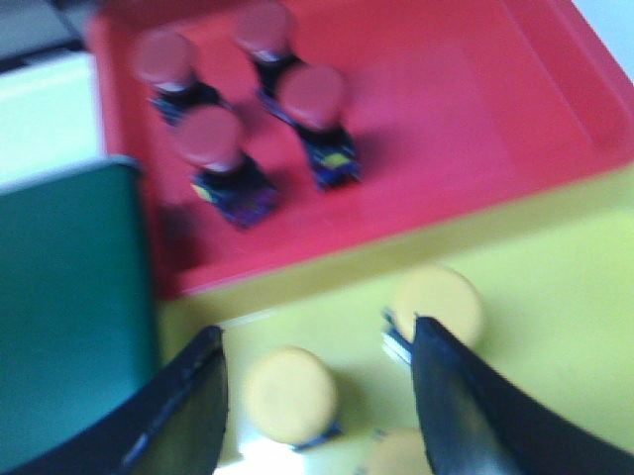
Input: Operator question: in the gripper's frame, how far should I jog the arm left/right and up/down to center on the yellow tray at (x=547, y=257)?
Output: 134 mm to the right / 49 mm down.
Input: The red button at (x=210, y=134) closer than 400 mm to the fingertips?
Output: Yes.
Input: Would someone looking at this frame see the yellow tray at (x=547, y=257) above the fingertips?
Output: Yes.
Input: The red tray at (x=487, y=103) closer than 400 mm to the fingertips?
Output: Yes.
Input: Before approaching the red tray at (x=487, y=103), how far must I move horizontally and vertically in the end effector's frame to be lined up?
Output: 115 mm to the right / 32 mm up.
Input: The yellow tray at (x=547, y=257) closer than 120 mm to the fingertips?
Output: No.
